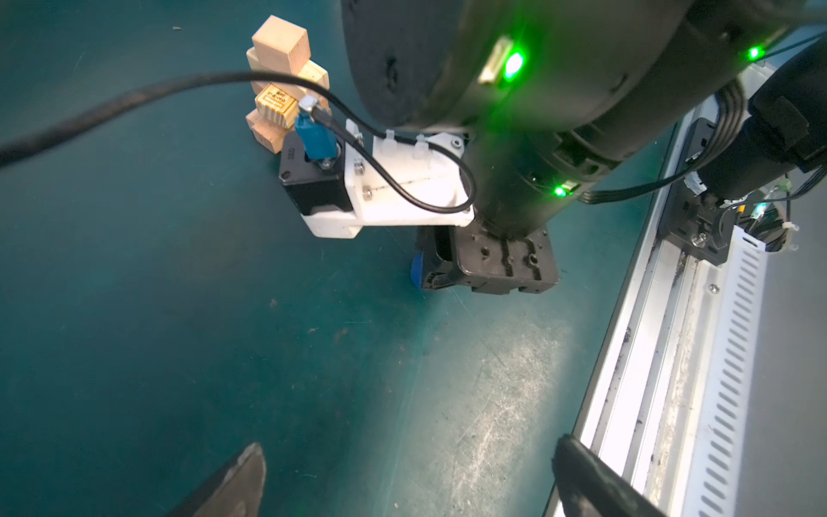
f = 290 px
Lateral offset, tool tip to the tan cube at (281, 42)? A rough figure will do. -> It's 3 inches left.
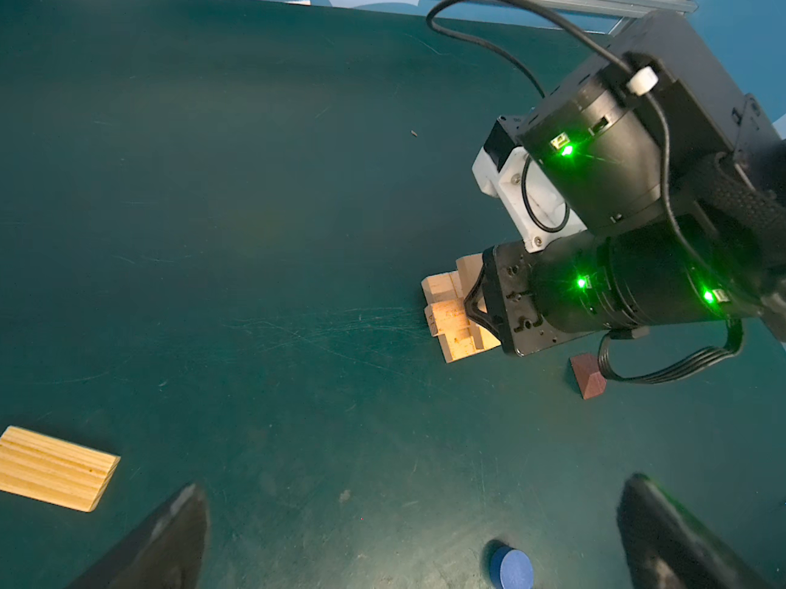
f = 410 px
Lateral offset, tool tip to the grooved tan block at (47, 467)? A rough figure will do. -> It's 8 inches left.
